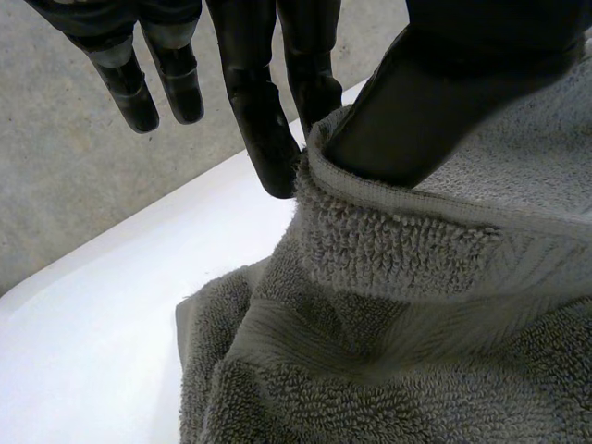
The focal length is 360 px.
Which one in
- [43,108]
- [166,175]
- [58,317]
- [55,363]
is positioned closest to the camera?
[55,363]

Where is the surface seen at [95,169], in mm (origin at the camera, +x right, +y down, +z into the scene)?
(-342, -94, 614)

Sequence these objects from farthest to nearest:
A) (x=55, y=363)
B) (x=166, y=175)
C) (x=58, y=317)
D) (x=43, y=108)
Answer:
(x=166, y=175)
(x=43, y=108)
(x=58, y=317)
(x=55, y=363)

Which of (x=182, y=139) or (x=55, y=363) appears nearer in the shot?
(x=55, y=363)

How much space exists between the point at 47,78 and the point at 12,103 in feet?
0.207

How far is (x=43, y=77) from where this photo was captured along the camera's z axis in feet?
1.800

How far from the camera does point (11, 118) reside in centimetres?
54.7

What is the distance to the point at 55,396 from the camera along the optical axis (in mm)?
319

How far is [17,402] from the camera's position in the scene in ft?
1.099

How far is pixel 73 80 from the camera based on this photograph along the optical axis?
56.5 centimetres

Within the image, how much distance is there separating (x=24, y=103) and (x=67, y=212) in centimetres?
17.9

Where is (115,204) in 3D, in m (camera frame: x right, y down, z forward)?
(-0.323, -0.036, 0.643)

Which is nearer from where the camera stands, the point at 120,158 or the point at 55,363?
the point at 55,363

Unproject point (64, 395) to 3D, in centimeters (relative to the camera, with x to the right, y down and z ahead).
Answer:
(-20.4, 15.0, 31.6)

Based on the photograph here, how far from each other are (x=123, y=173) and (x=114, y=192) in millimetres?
38

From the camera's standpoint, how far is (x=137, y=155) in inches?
24.99

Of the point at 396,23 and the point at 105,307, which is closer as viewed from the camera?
the point at 105,307

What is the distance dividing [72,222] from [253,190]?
0.343 metres

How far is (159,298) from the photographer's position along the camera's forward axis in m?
0.387

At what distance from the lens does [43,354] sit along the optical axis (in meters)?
0.386

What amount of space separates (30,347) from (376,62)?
774mm

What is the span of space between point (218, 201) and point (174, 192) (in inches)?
6.36

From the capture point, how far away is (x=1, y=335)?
18.41 inches
